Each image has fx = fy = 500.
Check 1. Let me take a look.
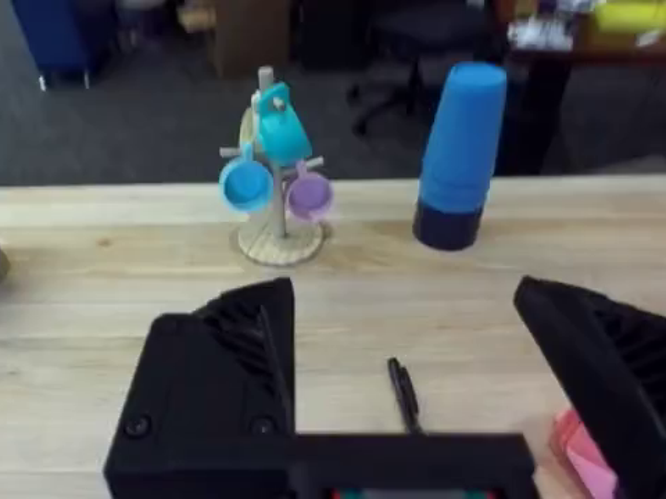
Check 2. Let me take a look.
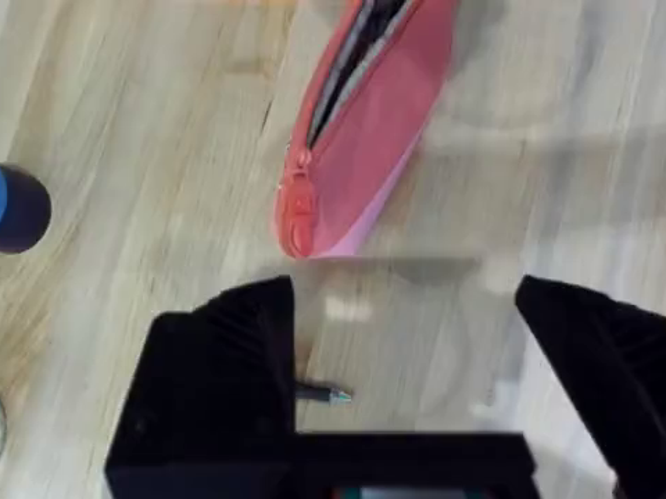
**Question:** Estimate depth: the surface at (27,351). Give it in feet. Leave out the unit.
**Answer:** 1.4

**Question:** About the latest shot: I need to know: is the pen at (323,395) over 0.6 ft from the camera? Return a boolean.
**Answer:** True

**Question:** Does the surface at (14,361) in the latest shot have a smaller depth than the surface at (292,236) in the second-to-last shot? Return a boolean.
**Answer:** True

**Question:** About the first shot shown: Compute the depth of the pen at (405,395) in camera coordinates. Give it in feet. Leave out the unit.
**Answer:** 1.5

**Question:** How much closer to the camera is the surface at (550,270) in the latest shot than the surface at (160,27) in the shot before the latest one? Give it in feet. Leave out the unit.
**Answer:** 10.9

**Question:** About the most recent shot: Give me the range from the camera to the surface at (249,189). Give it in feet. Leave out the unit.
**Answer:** 1.4

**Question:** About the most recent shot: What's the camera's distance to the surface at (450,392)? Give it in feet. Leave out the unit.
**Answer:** 1.3

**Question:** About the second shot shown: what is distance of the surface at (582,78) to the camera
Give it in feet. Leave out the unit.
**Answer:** 1.4

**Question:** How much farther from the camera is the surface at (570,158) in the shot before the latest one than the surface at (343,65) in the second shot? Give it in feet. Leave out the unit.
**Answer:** 6.8

